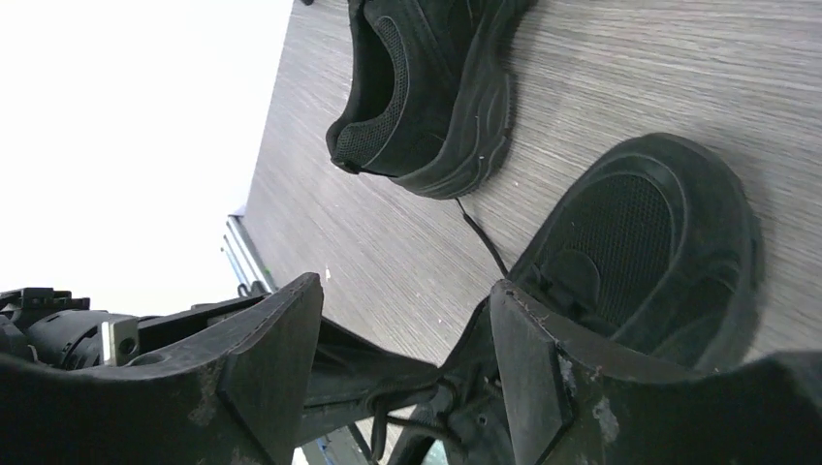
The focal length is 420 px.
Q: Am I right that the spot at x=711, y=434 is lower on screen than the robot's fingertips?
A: yes
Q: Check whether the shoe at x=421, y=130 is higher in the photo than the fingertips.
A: yes
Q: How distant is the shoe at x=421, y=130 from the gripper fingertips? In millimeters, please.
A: 145
